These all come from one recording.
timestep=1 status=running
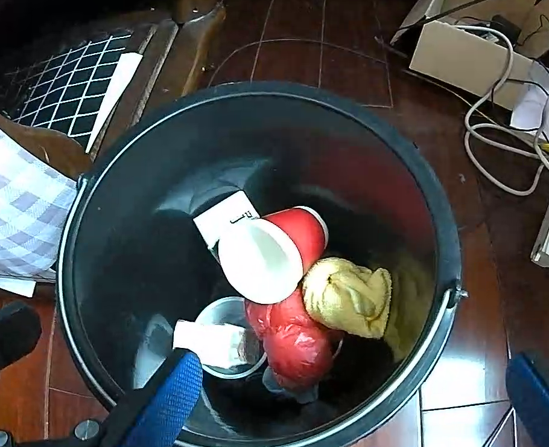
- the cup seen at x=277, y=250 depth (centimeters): 29.3
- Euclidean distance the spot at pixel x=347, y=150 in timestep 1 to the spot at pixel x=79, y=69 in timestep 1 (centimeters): 52.8
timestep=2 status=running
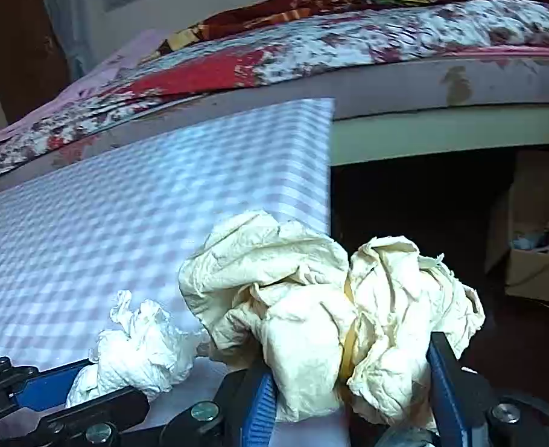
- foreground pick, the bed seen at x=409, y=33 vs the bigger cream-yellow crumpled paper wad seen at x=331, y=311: bigger cream-yellow crumpled paper wad
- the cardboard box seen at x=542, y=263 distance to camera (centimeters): 57.1
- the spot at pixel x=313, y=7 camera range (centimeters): 128.8
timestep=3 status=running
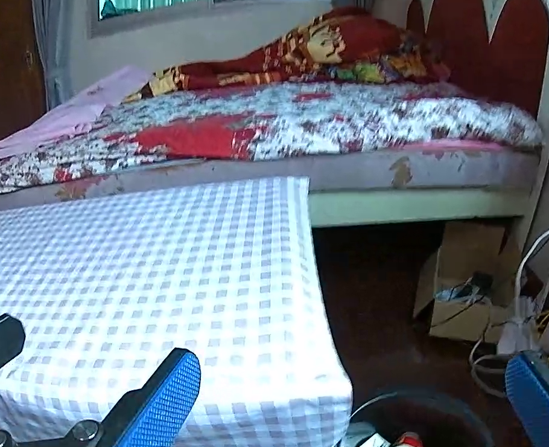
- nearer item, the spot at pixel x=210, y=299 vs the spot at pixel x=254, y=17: spot at pixel x=210, y=299
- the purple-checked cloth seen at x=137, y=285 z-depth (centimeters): 51.0
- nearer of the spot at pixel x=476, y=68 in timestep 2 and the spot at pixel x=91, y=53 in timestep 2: spot at pixel x=476, y=68 in timestep 2
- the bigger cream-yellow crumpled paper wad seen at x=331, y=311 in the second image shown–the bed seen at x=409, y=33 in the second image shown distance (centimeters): 64.1
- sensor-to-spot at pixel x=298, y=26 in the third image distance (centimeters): 198.5
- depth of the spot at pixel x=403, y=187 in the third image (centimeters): 87.9
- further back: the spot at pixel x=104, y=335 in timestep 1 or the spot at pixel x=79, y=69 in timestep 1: spot at pixel x=79, y=69 in timestep 1
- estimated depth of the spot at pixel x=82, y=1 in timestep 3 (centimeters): 188.9
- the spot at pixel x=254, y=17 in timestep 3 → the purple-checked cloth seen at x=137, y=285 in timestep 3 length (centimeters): 195.8
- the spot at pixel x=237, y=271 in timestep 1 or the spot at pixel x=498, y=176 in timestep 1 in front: spot at pixel x=237, y=271 in timestep 1
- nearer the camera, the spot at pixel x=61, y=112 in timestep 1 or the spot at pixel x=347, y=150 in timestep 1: spot at pixel x=347, y=150 in timestep 1
